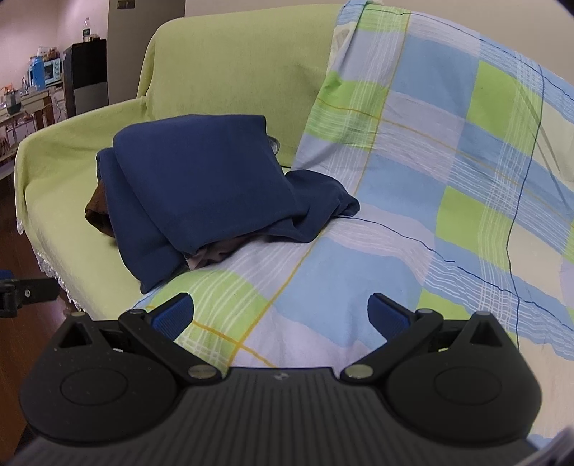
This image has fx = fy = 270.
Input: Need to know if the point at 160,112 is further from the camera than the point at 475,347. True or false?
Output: True
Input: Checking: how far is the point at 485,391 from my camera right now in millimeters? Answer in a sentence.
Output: It's 43mm away.
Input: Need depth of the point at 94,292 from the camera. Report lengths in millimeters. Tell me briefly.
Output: Somewhere near 314mm.
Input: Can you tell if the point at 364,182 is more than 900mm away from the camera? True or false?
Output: False
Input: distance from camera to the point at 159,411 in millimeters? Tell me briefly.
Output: Approximately 44mm.
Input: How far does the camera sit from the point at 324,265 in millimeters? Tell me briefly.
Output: Around 309mm.
